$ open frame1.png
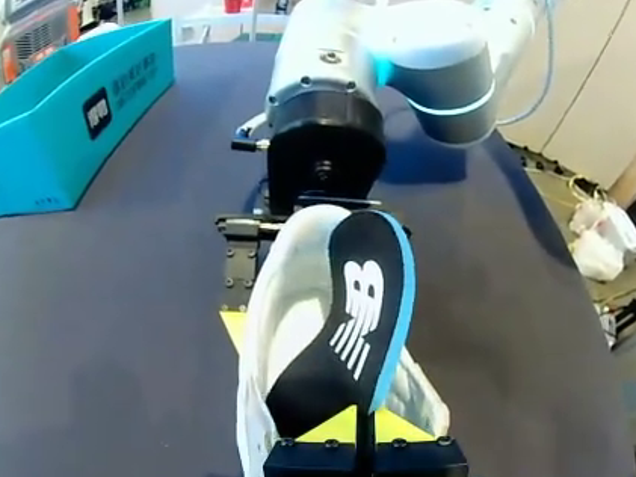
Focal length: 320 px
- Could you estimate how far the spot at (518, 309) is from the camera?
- Around 26.9 cm.
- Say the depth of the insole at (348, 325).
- Maybe 12.3 cm.
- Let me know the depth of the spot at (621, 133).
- Roughly 155.0 cm from the viewpoint.
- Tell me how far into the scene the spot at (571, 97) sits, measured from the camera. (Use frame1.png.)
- Estimated at 157.0 cm.
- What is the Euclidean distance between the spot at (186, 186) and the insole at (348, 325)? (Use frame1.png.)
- roughly 28.5 cm
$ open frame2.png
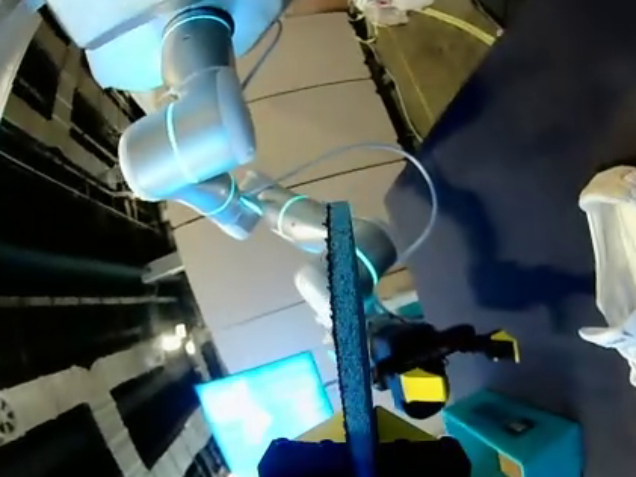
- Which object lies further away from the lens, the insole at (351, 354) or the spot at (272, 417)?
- The spot at (272, 417) is further.
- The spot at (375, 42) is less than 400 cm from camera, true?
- yes
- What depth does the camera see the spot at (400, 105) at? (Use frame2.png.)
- Roughly 232.6 cm from the viewpoint.
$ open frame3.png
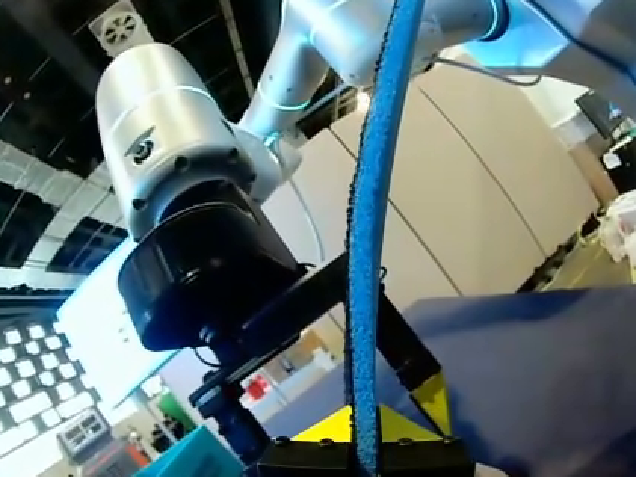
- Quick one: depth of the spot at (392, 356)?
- Looks like 14.6 cm.
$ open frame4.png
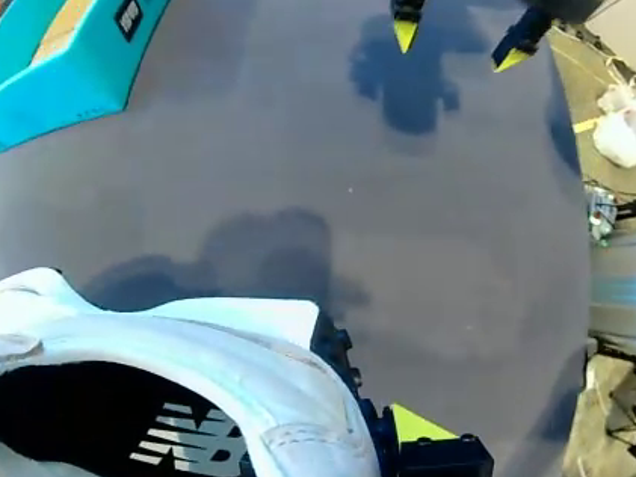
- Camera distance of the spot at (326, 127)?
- It's roughly 33.7 cm from the lens.
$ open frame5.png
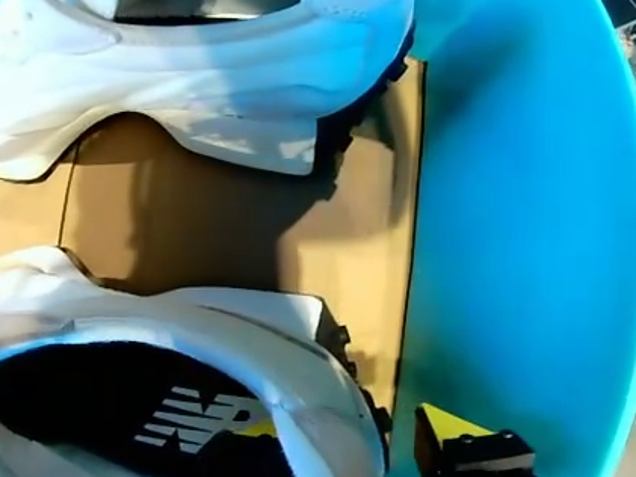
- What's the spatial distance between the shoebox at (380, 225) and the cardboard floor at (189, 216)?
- It comes to 10.3 cm.
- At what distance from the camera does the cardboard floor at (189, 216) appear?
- Estimated at 15.9 cm.
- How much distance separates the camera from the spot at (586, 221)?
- Maybe 6.7 cm.
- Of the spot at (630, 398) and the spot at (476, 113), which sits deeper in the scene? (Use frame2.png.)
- The spot at (476, 113) is farther.
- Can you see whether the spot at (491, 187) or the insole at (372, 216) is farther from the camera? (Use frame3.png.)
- The more distant is the spot at (491, 187).
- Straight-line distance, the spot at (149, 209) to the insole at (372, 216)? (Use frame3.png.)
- The distance is about 15.0 cm.
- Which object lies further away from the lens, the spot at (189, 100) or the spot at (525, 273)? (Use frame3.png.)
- the spot at (525, 273)
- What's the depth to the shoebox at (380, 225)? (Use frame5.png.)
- 17.5 cm.
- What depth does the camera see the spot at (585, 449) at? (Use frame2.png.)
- That's 31.5 cm.
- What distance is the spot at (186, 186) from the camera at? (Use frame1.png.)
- Somewhere near 33.8 cm.
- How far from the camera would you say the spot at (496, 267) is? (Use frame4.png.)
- Maybe 33.1 cm.
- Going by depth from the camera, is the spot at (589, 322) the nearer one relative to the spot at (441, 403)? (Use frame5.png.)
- yes
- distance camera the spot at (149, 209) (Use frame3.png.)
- About 16.9 cm.
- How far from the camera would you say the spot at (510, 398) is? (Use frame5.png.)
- That's 8.4 cm.
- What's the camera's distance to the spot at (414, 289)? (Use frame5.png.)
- Estimated at 16.8 cm.
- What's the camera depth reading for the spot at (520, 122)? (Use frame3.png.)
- The camera is 215.5 cm from the spot at (520, 122).
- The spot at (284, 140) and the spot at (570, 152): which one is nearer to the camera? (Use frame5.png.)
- the spot at (570, 152)
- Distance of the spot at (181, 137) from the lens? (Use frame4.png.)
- Estimated at 32.5 cm.
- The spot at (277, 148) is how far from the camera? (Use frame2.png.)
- Approximately 230.4 cm.
